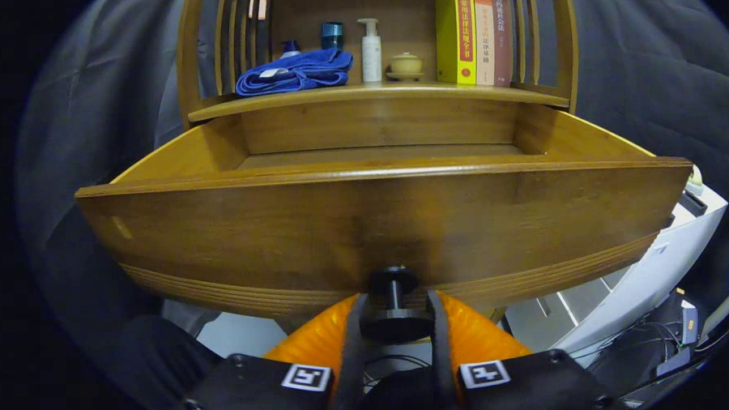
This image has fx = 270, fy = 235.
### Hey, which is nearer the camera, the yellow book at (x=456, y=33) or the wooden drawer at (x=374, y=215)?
the wooden drawer

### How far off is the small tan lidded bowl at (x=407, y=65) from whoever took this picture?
about 0.489m

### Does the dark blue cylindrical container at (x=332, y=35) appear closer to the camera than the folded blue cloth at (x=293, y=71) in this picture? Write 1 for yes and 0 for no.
0

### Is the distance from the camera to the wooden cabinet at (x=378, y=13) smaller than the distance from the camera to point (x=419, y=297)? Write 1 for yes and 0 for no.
0

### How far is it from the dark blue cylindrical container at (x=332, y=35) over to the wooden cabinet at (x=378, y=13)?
about 0.140m

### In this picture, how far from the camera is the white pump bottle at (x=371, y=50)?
about 0.507m

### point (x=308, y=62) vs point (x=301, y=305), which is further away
point (x=308, y=62)

